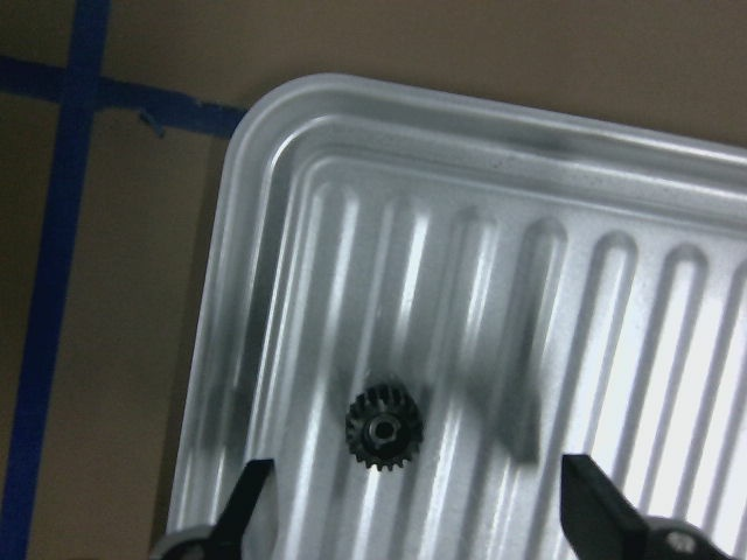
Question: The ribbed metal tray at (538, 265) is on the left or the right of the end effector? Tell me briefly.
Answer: It's right for the ribbed metal tray.

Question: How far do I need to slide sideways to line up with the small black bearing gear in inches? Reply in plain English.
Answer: Roughly 0.4 inches to the left for the small black bearing gear.

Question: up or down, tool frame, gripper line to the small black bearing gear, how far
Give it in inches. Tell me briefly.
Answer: Go 0.8 inches up.

